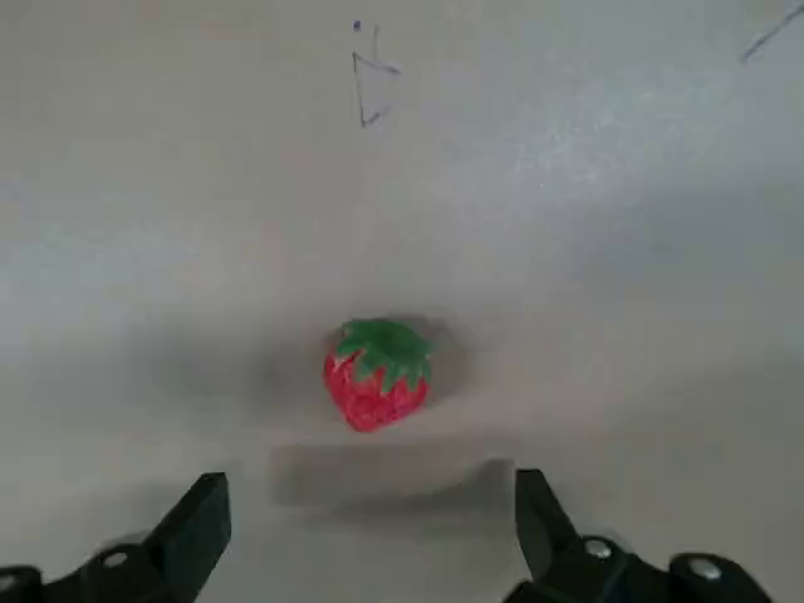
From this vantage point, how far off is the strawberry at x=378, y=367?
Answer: 13.4 cm
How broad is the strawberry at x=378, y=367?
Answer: 3.0 cm
